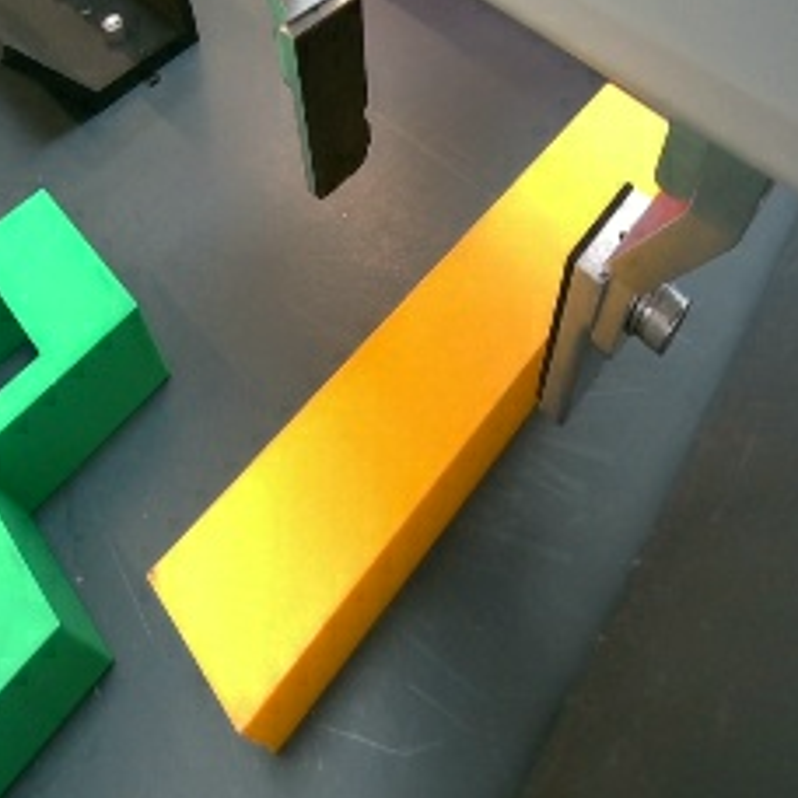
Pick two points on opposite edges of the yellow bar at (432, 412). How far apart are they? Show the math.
Actual size: about 4.6 cm
Endpoints: (356, 356), (491, 456)
Size in the image = sqrt((491 - 356)^2 + (456 - 356)^2) = 168 px
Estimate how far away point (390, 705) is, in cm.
15.1
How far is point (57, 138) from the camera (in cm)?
24.9
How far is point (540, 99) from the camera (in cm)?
26.0
